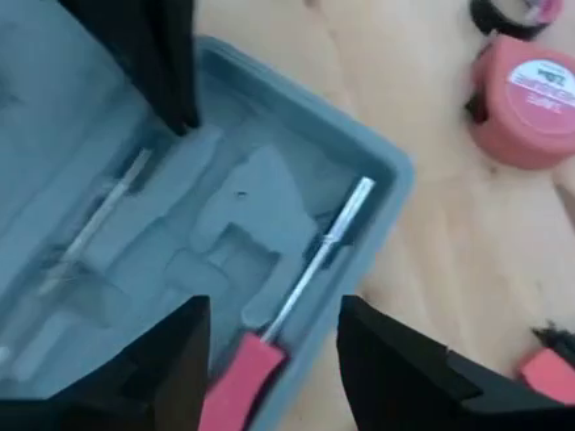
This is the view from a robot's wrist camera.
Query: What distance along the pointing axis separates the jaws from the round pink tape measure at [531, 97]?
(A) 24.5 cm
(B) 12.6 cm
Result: B
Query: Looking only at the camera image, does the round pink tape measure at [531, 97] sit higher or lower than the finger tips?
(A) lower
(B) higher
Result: B
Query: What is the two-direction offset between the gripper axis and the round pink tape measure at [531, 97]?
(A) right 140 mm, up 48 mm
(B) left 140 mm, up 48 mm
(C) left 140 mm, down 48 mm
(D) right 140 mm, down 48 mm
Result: A
